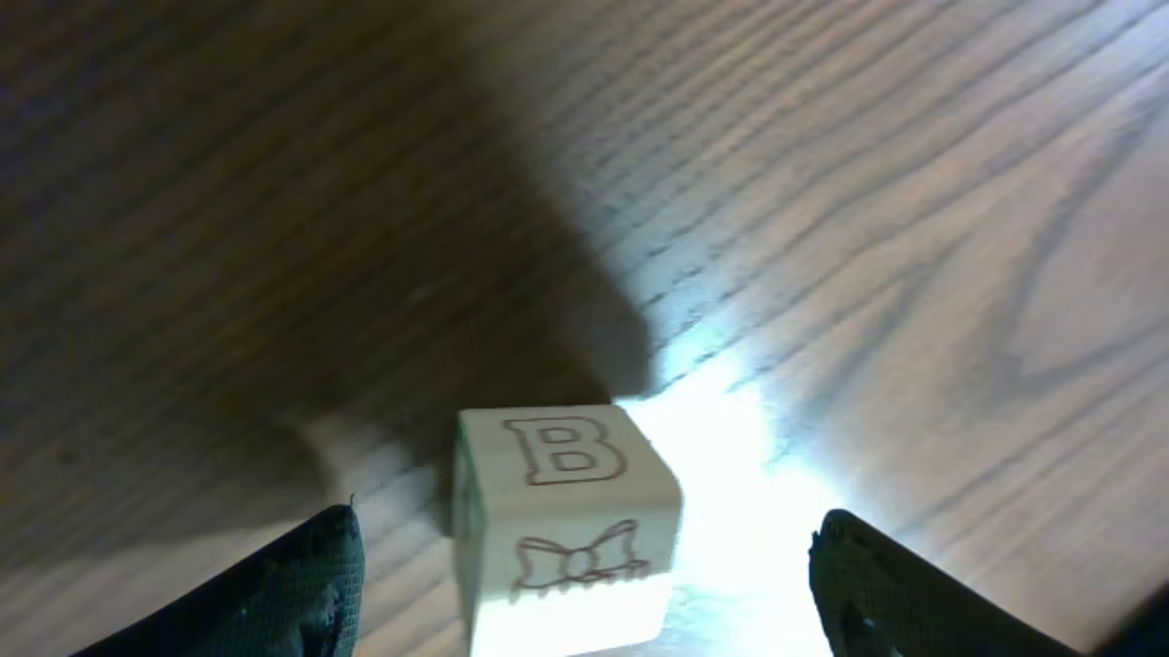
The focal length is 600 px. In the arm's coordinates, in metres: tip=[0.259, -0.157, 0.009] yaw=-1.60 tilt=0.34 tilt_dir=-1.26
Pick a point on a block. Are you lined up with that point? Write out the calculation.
Block: at (567, 484)
Spot straight below the gripper: (582, 539)
Error right in the picture ≈ -0.004 m
Error up in the picture ≈ 0.014 m
Picture right, in the arm's axes = (cos(yaw), sin(yaw)) = (cos(-1.60), sin(-1.60)) = (-0.029, -1.000)
Picture up, in the arm's axes = (-sin(yaw), cos(yaw)) = (1.000, -0.029)
Move = error right * picture right + error up * picture up = -0.004 * (-0.029, -1.000) + 0.014 * (1.000, -0.029) = (0.014, 0.004) m
Target = tip + move = (0.259, -0.157) + (0.014, 0.004) = (0.273, -0.153) m
Distance to move = sqrt(0.014^2 + 0.004^2) = 0.015 m
Lined up (within 0.02 m)? 0.015 < 0.02, so yes
